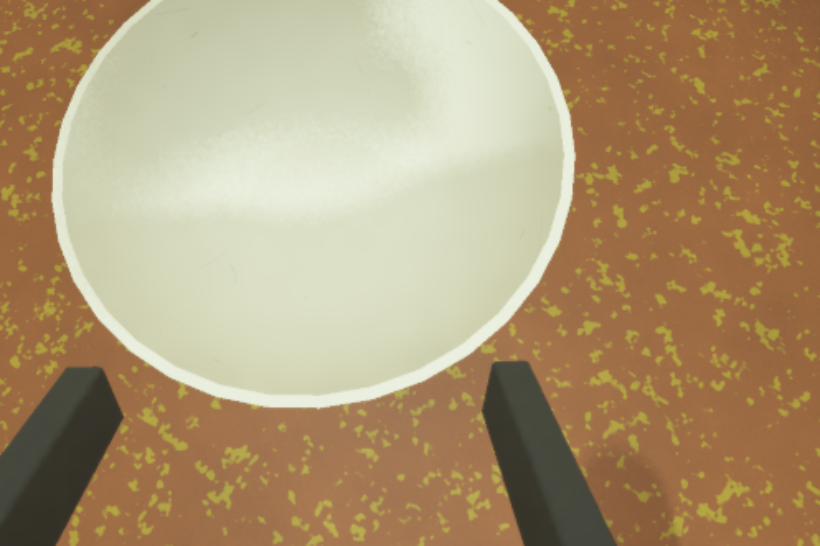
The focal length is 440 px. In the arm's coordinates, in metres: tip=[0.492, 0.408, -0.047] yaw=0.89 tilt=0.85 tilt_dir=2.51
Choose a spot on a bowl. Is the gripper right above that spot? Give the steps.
Bowl: pixel (312, 174)
Spot straight below the gripper: (322, 391)
Offset right in the picture ≈ -0.011 m
Offset up in the picture ≈ 0.088 m
Picture right, in the arm's axes = (cos(yaw), sin(yaw)) = (cos(0.89), sin(0.89)) = (0.629, 0.777)
Picture up, in the arm's axes = (-sin(yaw), cos(yaw)) = (-0.777, 0.629)
Move = offset right × picture right + offset up × picture up = -0.011 × (0.629, 0.777) + 0.088 × (-0.777, 0.629) = (-0.075, 0.047) m
Target = tip + move = (0.492, 0.408) + (-0.075, 0.047) = (0.417, 0.455) m
Distance to move = √((-0.075)² + 0.047²) = 0.089 m
Lined up (within 0.02 m)? 0.089 ≥ 0.02, so no
